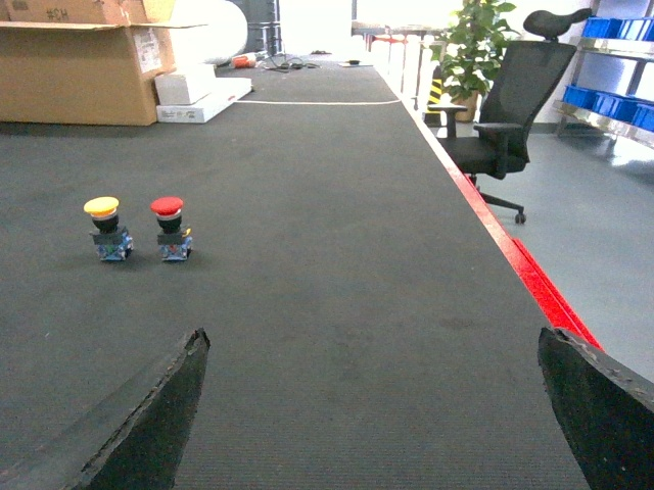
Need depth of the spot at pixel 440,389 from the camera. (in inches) ~14 in.
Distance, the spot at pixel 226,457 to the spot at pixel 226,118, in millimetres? ~1079 mm.
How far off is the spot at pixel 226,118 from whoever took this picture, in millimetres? ~1206 mm.
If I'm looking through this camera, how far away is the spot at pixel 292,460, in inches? ~12 in.
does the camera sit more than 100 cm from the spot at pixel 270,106 Yes.
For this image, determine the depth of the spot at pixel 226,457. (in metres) ~0.31 m.
